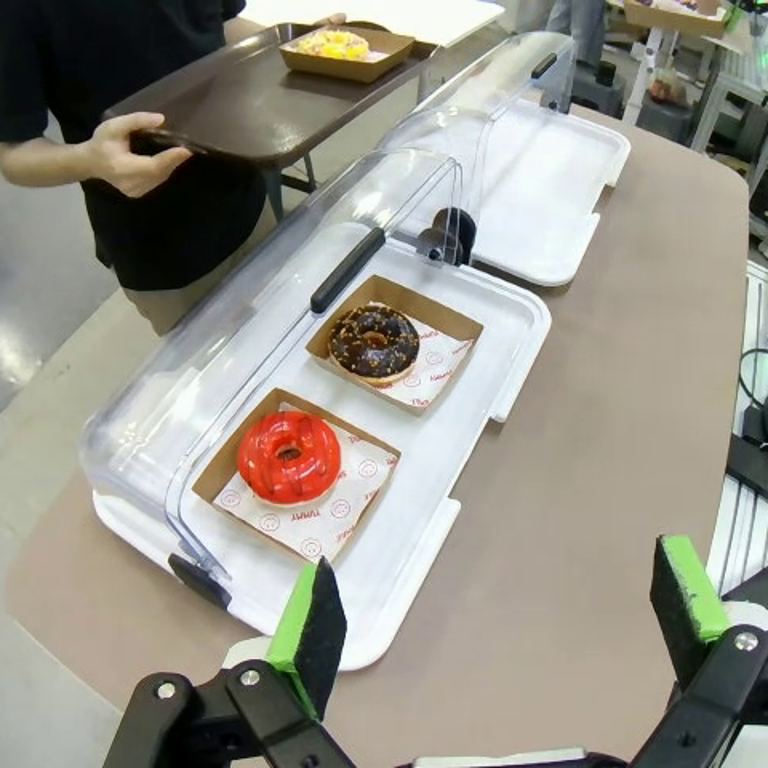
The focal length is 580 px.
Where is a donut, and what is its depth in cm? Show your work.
Pixel: (290, 455)
Edges: (237, 458), (340, 458)
Span in the image = 340 - 237 = 103 px
Actual span: about 9.3 cm
Depth = focal length * actual span / span in the image = 580 * 9.3 / 103 = 52.4 cm
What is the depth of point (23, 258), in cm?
176.7
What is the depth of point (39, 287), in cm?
170.6
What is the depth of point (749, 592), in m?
0.645
